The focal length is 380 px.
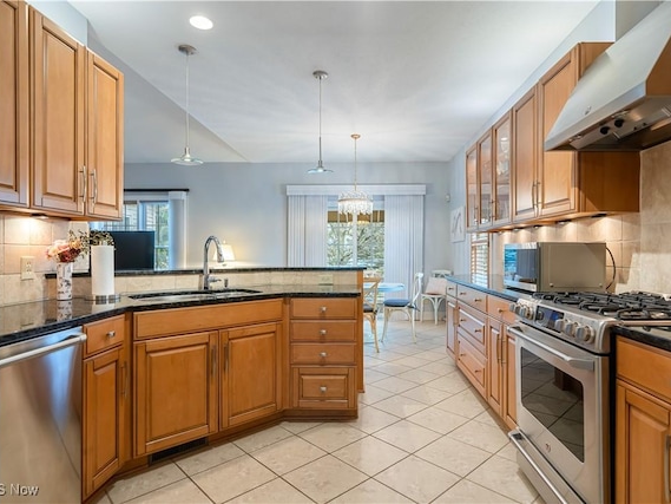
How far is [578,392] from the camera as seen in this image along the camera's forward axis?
146 cm

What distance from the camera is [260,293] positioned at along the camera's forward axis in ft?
8.43

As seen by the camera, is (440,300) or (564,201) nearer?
(564,201)

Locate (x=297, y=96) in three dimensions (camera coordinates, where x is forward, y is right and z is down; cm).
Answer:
(368, -36, -149)

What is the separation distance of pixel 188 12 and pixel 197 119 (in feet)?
6.92

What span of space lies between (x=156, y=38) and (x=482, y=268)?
13.2 feet

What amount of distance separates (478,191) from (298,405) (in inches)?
104

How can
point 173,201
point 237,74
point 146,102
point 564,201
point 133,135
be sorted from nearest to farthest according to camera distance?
point 564,201 → point 237,74 → point 146,102 → point 133,135 → point 173,201

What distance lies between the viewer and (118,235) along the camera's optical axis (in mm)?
5964

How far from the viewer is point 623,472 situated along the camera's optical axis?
4.16 ft

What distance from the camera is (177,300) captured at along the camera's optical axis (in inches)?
88.1

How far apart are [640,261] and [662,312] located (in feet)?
2.59

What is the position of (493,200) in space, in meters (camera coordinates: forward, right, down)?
(3.33, 1.40, -0.46)

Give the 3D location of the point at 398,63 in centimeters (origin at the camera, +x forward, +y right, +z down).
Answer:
(301, 50, -150)

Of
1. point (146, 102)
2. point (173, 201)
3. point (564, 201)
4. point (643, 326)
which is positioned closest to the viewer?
point (643, 326)

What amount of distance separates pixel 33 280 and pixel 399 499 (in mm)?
2224

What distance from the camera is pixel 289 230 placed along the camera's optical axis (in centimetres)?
652

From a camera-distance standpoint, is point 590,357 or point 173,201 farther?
point 173,201

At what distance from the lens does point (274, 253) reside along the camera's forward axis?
6590mm

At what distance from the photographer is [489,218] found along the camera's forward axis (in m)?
3.43

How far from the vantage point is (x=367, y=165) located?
6445 millimetres

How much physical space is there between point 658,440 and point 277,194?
6.00 m

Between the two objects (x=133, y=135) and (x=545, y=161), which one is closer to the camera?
(x=545, y=161)
